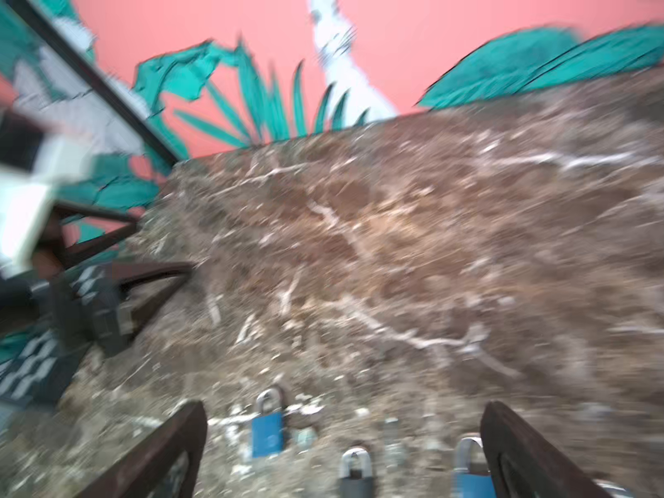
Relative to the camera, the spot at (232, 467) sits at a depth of 30 cm.
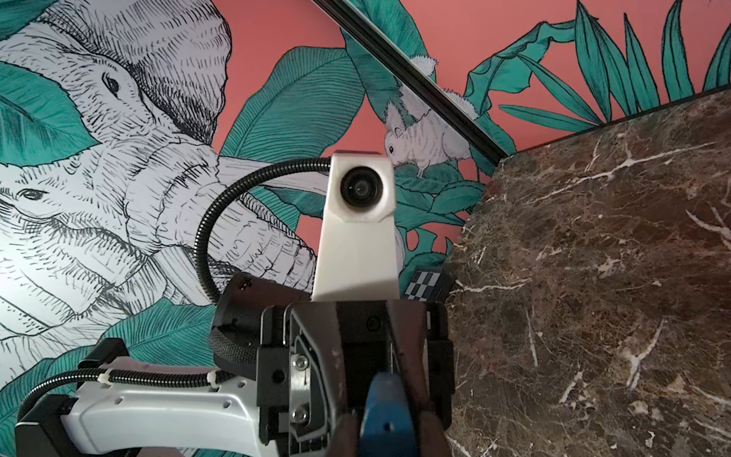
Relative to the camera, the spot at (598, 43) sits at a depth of 50 cm.
